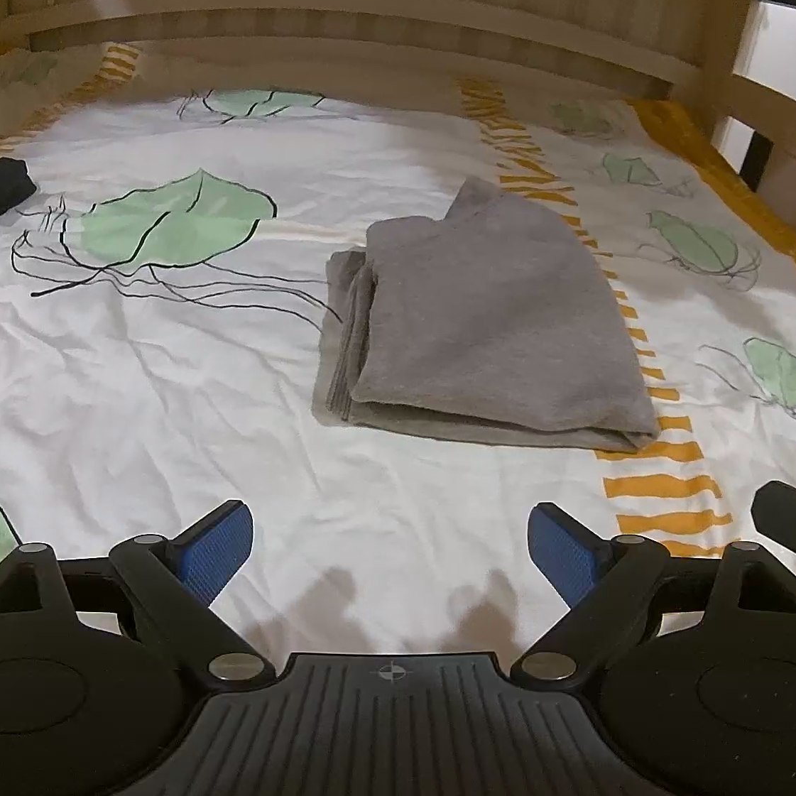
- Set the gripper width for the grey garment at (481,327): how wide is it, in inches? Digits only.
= 8.7
